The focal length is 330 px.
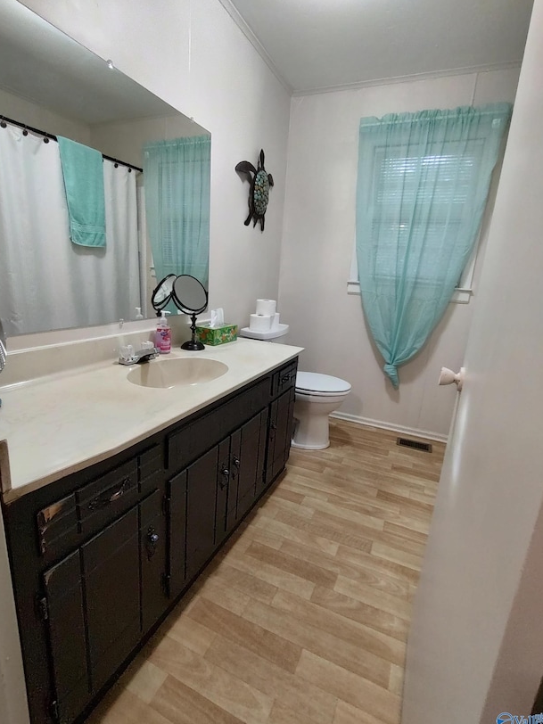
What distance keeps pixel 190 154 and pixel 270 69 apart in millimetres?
1148

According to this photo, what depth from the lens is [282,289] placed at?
115 inches

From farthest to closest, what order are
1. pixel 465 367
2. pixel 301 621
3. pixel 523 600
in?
pixel 301 621 > pixel 465 367 > pixel 523 600

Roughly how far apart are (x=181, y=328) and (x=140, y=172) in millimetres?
743

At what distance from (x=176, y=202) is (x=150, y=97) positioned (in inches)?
16.2

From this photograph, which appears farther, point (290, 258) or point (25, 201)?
point (290, 258)

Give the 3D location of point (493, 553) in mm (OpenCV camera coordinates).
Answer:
(270, 232, 399)

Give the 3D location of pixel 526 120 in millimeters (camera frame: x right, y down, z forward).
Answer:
(501, -474, 626)

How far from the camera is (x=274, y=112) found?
2.32 m

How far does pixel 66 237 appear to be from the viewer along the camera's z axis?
1.15m

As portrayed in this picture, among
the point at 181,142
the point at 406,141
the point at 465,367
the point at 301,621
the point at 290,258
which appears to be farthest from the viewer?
the point at 290,258

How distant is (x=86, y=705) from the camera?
0.88 meters

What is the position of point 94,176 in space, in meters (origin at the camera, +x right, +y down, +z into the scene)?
(-0.65, -0.69, 1.21)

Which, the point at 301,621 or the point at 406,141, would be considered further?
the point at 406,141

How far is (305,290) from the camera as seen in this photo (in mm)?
2847

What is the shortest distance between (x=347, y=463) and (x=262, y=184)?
2027 mm

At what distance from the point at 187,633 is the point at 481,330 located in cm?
135

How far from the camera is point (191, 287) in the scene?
1764mm

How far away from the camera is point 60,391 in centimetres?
105

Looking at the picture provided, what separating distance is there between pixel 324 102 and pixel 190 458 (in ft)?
9.04

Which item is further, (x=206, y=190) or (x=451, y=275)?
(x=451, y=275)

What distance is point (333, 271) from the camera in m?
2.71

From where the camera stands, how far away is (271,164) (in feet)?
7.95
